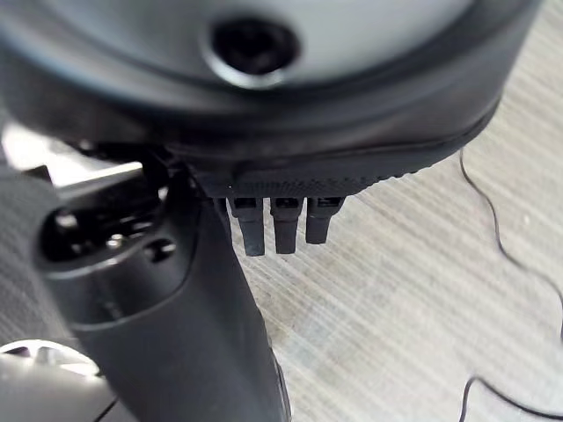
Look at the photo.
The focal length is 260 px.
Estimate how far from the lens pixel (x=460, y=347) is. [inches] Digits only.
22.5

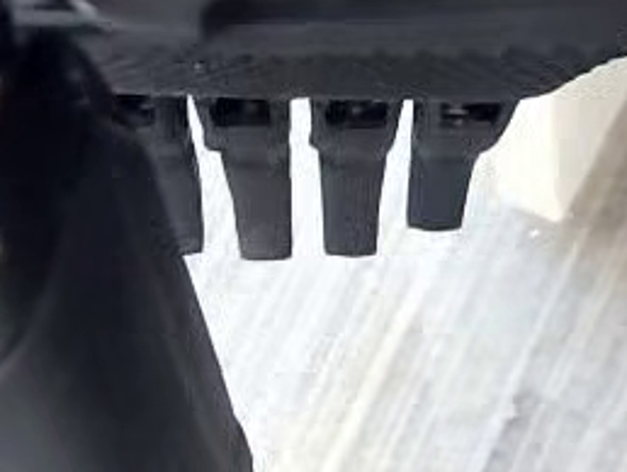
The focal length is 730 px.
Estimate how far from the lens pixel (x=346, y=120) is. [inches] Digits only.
5.4

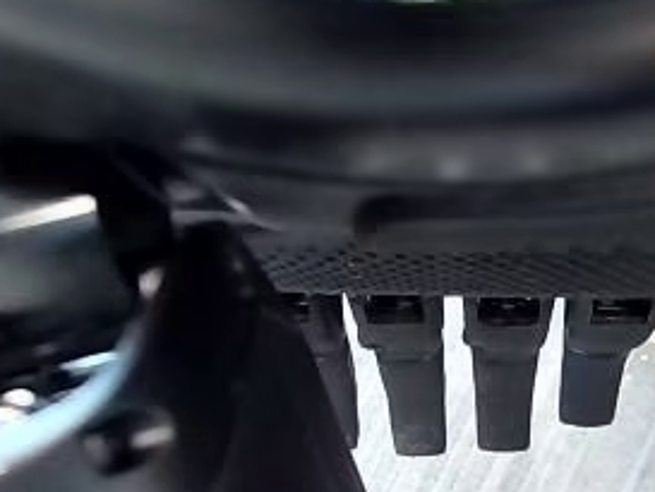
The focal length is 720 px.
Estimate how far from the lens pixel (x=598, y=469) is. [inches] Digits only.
23.1

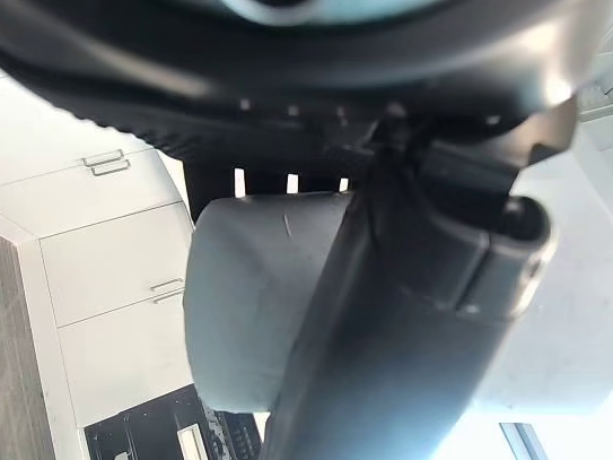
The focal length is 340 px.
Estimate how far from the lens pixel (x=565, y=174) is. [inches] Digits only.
4.4

